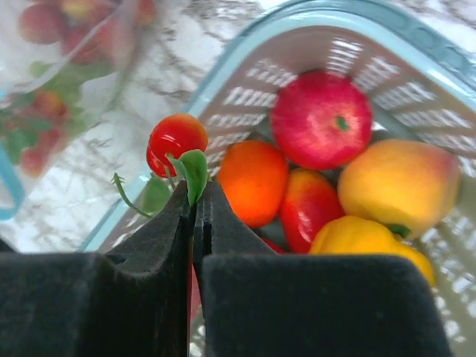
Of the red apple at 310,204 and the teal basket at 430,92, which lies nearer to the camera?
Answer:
The teal basket
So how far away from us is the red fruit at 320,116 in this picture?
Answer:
26.6 cm
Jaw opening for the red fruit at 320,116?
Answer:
7.2 cm
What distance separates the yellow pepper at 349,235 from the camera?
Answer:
23.5 cm
